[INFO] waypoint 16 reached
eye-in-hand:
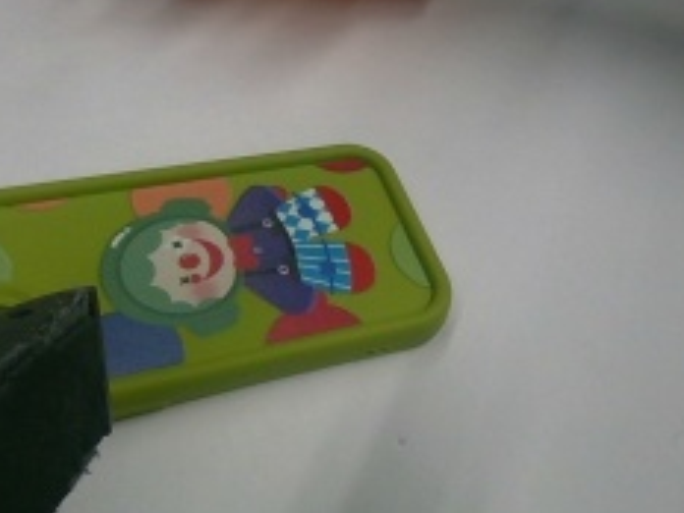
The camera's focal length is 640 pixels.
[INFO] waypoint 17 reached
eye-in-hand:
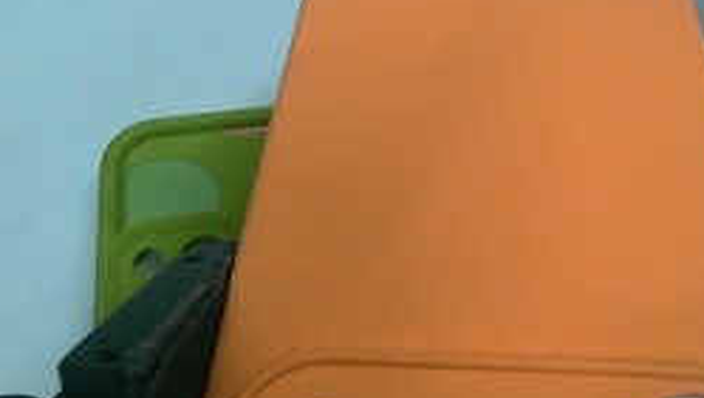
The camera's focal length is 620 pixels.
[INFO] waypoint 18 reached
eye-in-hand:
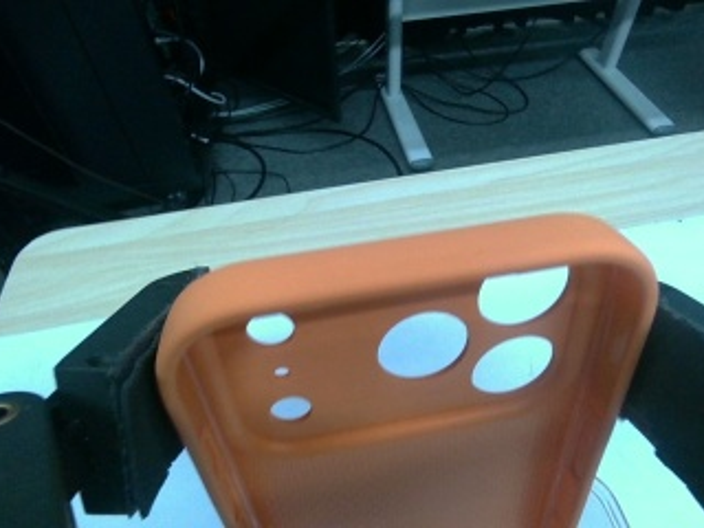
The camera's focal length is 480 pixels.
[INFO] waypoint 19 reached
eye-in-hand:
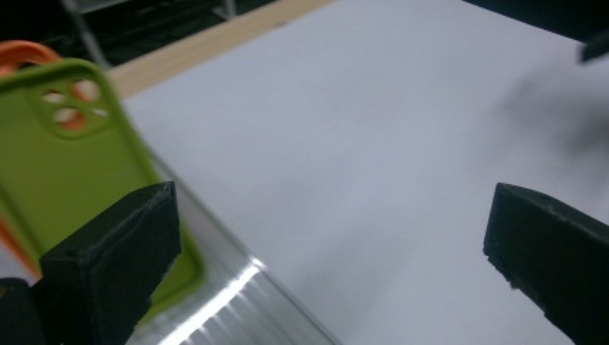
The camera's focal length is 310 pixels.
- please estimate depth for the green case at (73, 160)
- 0.183 m.
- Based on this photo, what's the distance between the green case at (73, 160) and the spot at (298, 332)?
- 0.173 m.
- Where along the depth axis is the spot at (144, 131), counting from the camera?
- 0.303 m.
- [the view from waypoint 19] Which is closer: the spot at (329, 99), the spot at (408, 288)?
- The spot at (408, 288).
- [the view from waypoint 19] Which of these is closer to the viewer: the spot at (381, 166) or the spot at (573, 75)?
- The spot at (381, 166).
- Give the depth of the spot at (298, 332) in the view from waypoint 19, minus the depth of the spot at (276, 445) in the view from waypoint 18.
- 0.113 m.
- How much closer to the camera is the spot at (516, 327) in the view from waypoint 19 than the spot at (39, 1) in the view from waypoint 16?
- 0.063 m.
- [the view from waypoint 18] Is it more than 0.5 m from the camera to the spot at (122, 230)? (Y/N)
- N.
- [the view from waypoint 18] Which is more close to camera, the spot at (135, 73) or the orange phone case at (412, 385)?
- The orange phone case at (412, 385).
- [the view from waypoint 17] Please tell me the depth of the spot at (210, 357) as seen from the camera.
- 0.077 m.
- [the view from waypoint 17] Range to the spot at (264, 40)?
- 0.226 m.
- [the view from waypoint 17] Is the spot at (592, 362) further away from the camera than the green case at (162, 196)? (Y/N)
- N.
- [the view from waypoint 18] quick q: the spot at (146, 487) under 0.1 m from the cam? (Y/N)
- Y.
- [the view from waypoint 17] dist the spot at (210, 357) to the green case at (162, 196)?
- 0.112 m.
